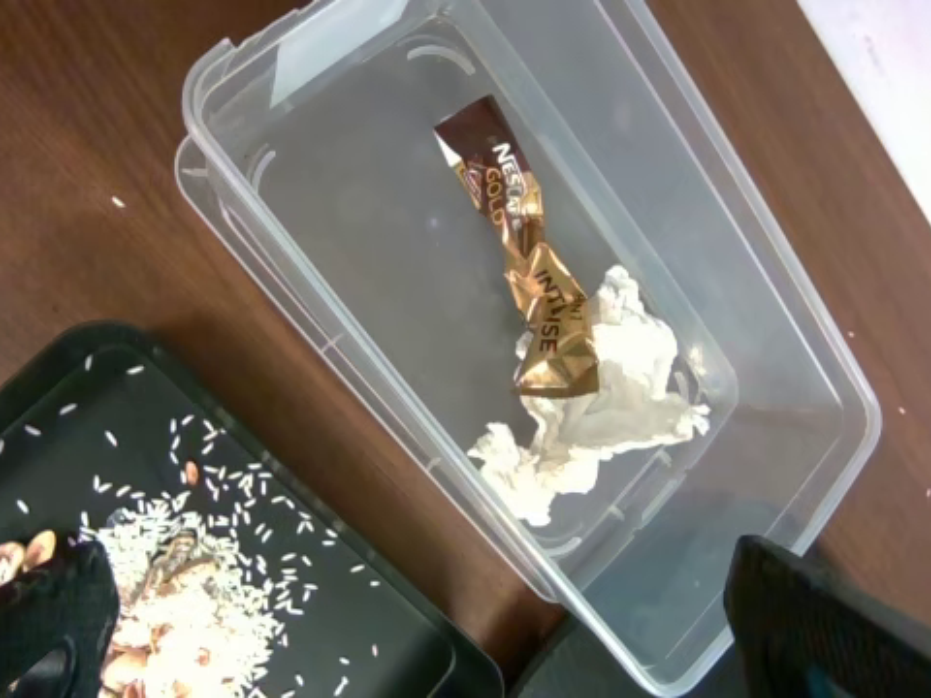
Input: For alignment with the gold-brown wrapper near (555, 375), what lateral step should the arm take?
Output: right: 6.5 cm
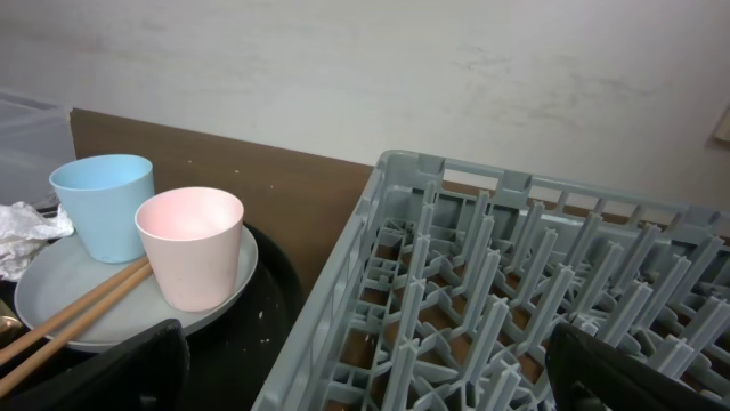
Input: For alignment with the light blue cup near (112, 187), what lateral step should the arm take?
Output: left: 20.6 cm
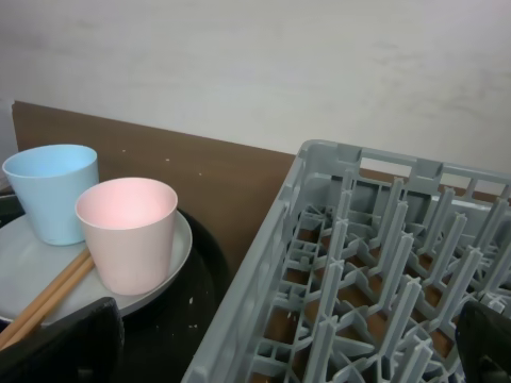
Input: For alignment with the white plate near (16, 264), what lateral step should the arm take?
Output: left: 25.3 cm
